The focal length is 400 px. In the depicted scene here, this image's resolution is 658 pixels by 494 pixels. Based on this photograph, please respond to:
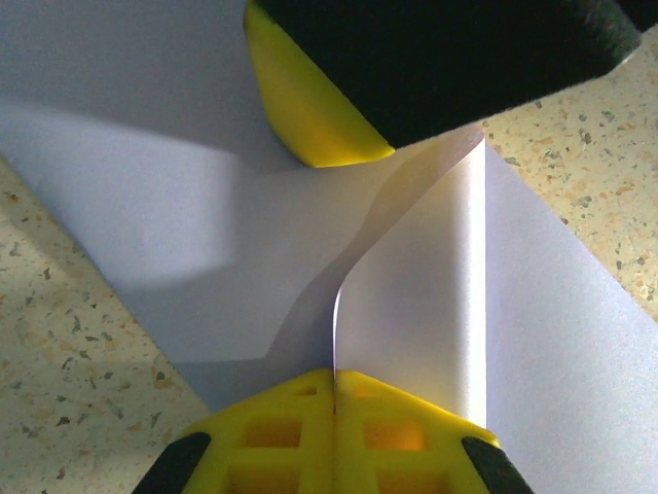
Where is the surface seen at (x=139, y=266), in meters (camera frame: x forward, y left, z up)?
(0.097, 0.046, -0.005)

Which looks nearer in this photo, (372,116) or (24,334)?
(372,116)

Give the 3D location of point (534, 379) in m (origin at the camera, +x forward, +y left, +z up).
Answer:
(0.100, -0.052, -0.033)

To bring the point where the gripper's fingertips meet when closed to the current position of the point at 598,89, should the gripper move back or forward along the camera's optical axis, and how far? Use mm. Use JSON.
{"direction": "forward", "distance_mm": 20}

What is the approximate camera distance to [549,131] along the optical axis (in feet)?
0.36

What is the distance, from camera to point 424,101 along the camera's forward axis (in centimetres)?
6.1

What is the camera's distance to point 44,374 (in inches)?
3.62

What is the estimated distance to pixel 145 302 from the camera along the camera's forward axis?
3.77 inches

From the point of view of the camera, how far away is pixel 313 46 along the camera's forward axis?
0.06m

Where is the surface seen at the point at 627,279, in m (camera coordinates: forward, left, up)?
(0.105, -0.079, -0.009)

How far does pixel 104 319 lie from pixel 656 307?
0.14m

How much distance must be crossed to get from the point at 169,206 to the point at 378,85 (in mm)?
62

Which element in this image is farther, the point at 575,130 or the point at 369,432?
the point at 575,130

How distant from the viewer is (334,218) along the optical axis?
10.2 centimetres

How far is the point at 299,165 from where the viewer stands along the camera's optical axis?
103 millimetres

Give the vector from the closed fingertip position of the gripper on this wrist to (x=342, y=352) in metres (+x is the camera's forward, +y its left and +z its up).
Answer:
(0.004, -0.002, 0.009)

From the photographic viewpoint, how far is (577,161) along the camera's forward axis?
0.359ft

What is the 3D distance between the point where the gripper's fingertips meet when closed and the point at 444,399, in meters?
0.03

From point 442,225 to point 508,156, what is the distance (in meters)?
0.03

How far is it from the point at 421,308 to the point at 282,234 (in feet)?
0.13

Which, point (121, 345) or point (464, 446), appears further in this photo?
point (121, 345)

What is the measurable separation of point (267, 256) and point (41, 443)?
0.07 meters

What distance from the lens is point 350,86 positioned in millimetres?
65

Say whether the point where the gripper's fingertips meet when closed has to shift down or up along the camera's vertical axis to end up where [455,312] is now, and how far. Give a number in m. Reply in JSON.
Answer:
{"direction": "up", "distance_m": 0.018}

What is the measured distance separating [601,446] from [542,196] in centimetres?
6.5
